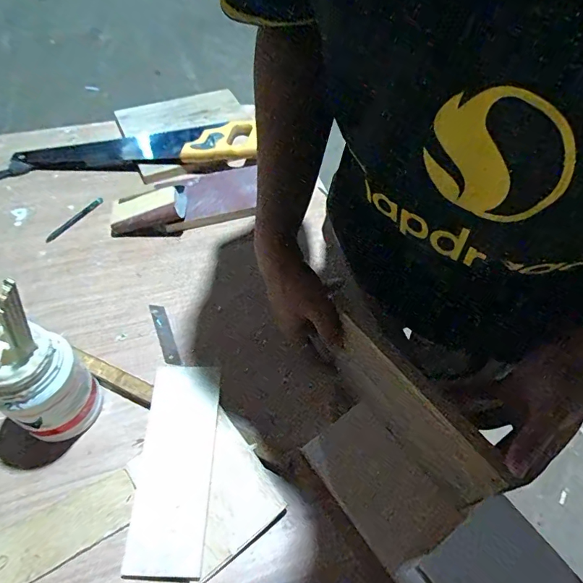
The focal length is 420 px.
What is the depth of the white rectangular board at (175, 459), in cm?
42.9
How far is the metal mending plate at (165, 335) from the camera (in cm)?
53.2
